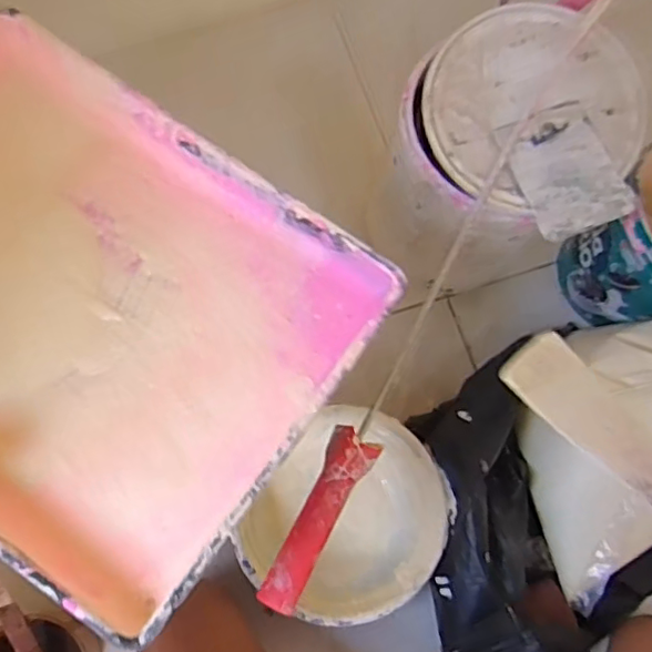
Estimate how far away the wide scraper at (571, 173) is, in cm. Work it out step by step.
Edge pixels: (534, 115), (600, 227)
Actual size ≈ 10.5 cm
Apparent size = sqrt((600 - 534)^2 + (227 - 115)^2) = 130 px
Focal length ≈ 650 px
Depth = focal length * actual size / apparent size = 650 * 10.5 / 130 = 52.5 cm
